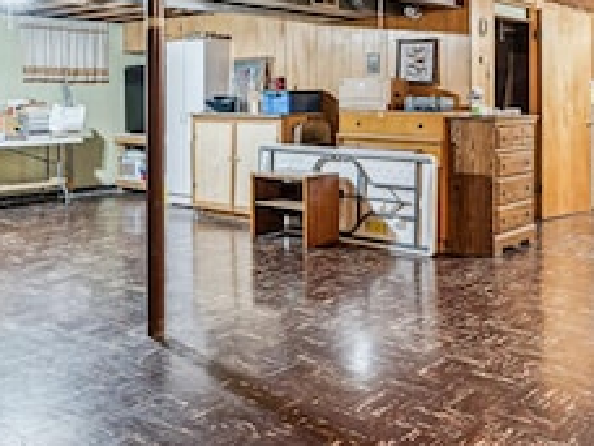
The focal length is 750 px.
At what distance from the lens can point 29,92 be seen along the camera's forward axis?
8.69 metres

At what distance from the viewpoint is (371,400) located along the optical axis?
3238 mm

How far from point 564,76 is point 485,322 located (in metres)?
4.45

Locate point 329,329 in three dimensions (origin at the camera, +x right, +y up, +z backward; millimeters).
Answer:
(167, -536, -4140)

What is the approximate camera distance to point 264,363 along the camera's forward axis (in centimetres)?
363

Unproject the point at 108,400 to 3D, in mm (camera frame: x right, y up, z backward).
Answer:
(-771, -692, -3183)

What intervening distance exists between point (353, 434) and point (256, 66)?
5.88 metres

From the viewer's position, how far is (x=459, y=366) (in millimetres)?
3623

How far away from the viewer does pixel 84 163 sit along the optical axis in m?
9.34

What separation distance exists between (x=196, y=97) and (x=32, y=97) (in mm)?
1992

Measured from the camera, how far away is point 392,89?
677 centimetres

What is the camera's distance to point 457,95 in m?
6.69

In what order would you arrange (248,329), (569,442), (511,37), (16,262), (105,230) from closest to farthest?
(569,442) < (248,329) < (16,262) < (105,230) < (511,37)

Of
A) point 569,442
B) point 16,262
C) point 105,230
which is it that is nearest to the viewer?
point 569,442

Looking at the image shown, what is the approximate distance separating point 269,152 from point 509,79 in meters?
3.27

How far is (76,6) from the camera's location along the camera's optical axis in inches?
306

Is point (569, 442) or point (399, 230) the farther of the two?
point (399, 230)

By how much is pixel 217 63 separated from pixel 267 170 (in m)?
2.33

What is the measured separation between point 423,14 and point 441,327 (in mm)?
3718

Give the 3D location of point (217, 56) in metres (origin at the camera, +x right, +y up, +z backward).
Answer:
(-0.93, 1.97, -8.52)

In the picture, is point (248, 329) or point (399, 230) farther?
point (399, 230)

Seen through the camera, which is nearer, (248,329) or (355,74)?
(248,329)

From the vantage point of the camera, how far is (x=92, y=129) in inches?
368
